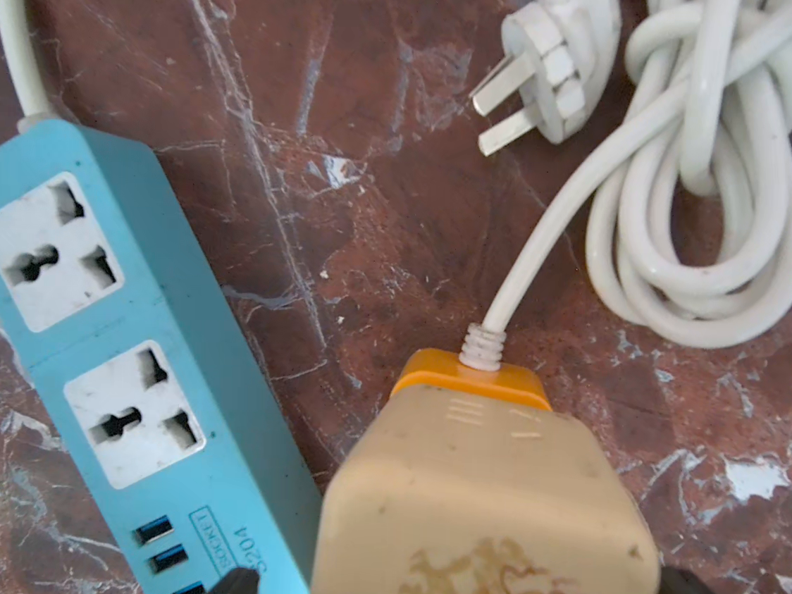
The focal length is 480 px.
Picture-wise, does getting the loose white plug @ (x=550, y=68) to the cream plug @ (x=475, y=573) require moving it down or up?
Down.

Relative to the loose white plug @ (x=550, y=68), is the gripper positioned on the left or the right in this image?
Left.

The loose white plug @ (x=550, y=68) is the goal; which way does the cream plug @ (x=475, y=573) move relative to the camera: farther or closer?
Farther.

